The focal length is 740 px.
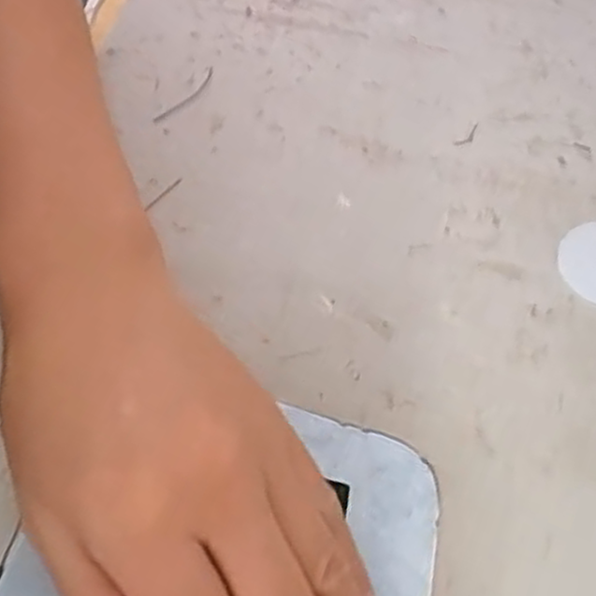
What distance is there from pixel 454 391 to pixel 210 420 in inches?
4.18

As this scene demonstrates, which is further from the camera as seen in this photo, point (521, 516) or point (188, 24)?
point (188, 24)

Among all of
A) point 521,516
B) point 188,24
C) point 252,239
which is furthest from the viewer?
point 188,24

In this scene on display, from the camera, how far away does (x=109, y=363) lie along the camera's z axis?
21.9 cm

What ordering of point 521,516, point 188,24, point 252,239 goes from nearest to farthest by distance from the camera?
1. point 521,516
2. point 252,239
3. point 188,24

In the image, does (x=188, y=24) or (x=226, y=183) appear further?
(x=188, y=24)

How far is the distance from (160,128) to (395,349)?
0.142m

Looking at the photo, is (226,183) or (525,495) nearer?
(525,495)

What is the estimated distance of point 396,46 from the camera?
1.152ft

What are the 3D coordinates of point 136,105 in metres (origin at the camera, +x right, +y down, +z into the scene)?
(-0.073, -0.088, 0.330)

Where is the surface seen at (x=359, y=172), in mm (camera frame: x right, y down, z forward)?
(28, -57, 325)

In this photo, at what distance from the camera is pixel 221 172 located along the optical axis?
32.1cm

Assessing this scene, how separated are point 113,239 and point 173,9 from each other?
168 mm

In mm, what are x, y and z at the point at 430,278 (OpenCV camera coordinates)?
(55, -9, 305)

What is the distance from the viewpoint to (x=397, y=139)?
32.9cm

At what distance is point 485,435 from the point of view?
0.279 metres

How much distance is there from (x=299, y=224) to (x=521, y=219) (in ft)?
0.315

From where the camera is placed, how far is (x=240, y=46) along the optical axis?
0.349 m

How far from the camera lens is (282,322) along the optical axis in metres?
0.297

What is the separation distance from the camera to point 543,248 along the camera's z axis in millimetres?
308

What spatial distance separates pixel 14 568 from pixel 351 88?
0.234 metres

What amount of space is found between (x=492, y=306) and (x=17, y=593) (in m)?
0.194

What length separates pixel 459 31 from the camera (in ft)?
1.161
